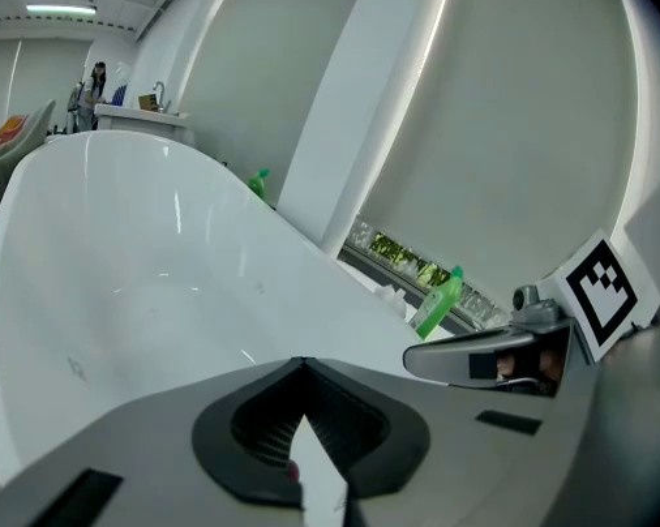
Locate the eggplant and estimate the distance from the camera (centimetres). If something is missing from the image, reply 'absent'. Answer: absent
How much distance lies between the tub located at <141, 283> and the surface at <363, 215>, point to point? If something is missing from the image, reply 'absent'. Answer: 85.2 cm
please estimate depth for the surface at <158, 133> Answer: 65.0 cm
From where this photo was taken, how far away is the surface at <191, 107>? Answer: 95.1 cm
